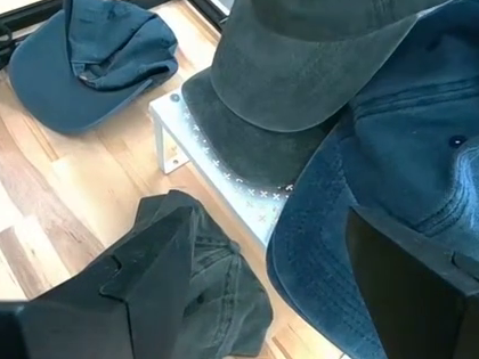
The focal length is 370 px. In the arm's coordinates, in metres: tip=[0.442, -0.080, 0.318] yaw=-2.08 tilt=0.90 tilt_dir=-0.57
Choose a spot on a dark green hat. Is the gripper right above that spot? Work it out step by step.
Dark green hat: pixel (200, 276)
Where the gripper would land: (226, 325)
Gap right in the image ≈ -0.028 m
Gap up in the image ≈ 0.045 m
Image right, in the arm's axes = (cos(yaw), sin(yaw)) = (cos(-2.08), sin(-2.08)) = (-0.487, -0.873)
Image up, in the arm's axes = (-sin(yaw), cos(yaw)) = (0.873, -0.487)
Move = gap right · image right + gap up · image up = -0.028 · (-0.487, -0.873) + 0.045 · (0.873, -0.487) = (0.053, 0.003) m
Goal = tip + move = (0.442, -0.080) + (0.053, 0.003) = (0.495, -0.077) m
Length of the move = √(0.053² + 0.003²) = 0.053 m
Lined up (within 0.02 m)? 0.053 ≥ 0.02, so no
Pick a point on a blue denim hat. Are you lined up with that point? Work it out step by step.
Blue denim hat: pixel (462, 146)
Where the gripper would land: (226, 325)
Gap right in the image ≈ 0.123 m
Gap up in the image ≈ 0.075 m
Image right, in the arm's axes = (cos(yaw), sin(yaw)) = (cos(-2.08), sin(-2.08)) = (-0.487, -0.873)
Image up, in the arm's axes = (-sin(yaw), cos(yaw)) = (0.873, -0.487)
Move = gap right · image right + gap up · image up = 0.123 · (-0.487, -0.873) + 0.075 · (0.873, -0.487) = (0.006, -0.144) m
Goal = tip + move = (0.442, -0.080) + (0.006, -0.144) = (0.448, -0.224) m
Length of the move = √(0.006² + (-0.144)²) = 0.144 m
Lined up (within 0.02 m)? 0.144 ≥ 0.02, so no
